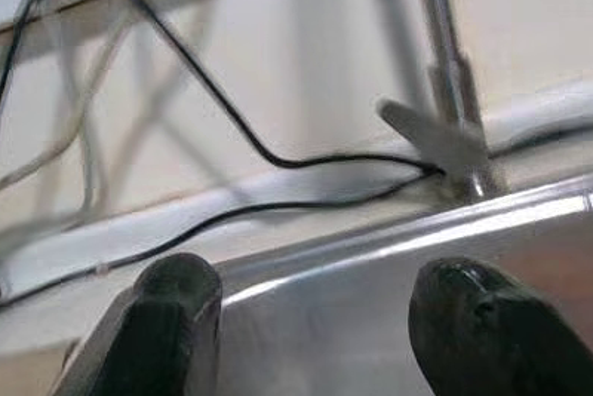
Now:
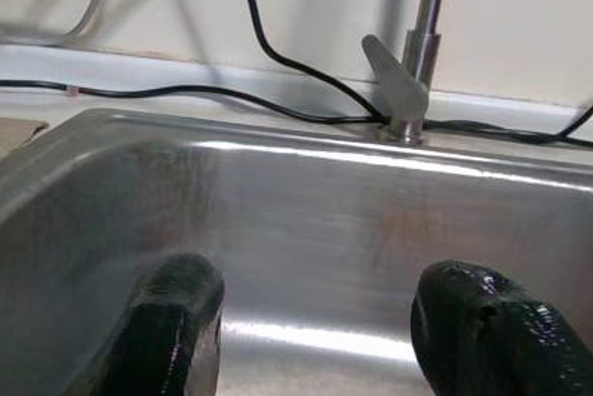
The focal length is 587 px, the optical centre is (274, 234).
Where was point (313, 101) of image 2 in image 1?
[355, 179]
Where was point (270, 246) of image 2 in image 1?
[366, 372]
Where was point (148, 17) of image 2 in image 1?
[150, 162]
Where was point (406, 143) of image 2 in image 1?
[479, 193]
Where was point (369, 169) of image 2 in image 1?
[446, 248]
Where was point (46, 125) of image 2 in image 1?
[77, 342]
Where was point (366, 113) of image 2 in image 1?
[419, 171]
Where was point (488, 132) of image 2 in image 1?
[574, 132]
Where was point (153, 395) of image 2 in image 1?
on the gripper
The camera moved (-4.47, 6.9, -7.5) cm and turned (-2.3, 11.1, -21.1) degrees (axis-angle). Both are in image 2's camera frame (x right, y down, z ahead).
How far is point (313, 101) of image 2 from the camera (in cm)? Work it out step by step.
Same point in image 1: (355, 179)
Lens distortion: small
Corrected for the turn = (355, 179) rotated by (2.3, -11.1, 21.1) degrees = (262, 168)
Parallax in y = 168 − 101 = 67 px
Pixels from centre = 168 − 234 = -66 px
Depth = (focal length × move down − pixels from centre × move ahead) ÷ parallax = (587 × 6.9 − (-66) × (-7.5)) ÷ 67 = (4050.3 − 495) ÷ 67 = 3555.3 ÷ 67 = 53.1 cm
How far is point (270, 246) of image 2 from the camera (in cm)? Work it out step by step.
Same point in image 1: (366, 372)
Lens distortion: small
Corrected for the turn = (366, 372) rotated by (2.3, -11.1, 21.1) degrees = (203, 350)
Parallax in y = 350 − 246 = 104 px
Pixels from centre = 350 − 234 = 116 px
Depth = (focal length × move down − pixels from centre × move ahead) ÷ parallax = (587 × 6.9 − 116 × (-7.5)) ÷ 104 = (4050.3 − (-870)) ÷ 104 = 4920.3 ÷ 104 = 47.3 cm
